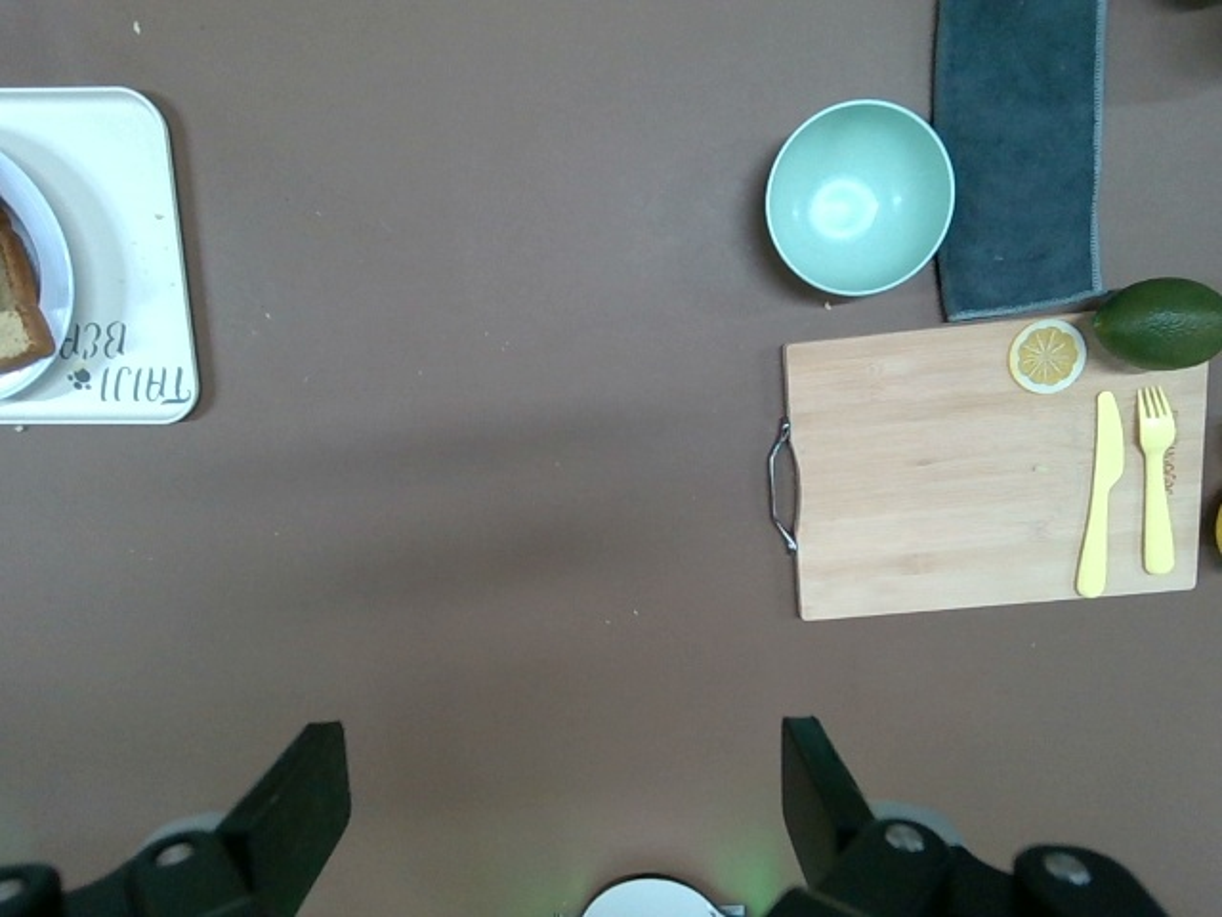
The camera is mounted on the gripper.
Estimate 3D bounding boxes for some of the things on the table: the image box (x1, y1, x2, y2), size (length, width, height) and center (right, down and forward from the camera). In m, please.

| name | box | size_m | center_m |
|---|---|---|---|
| mint green bowl | [766, 99, 955, 296] | [0.131, 0.131, 0.041] | [0.182, -0.192, 0.552] |

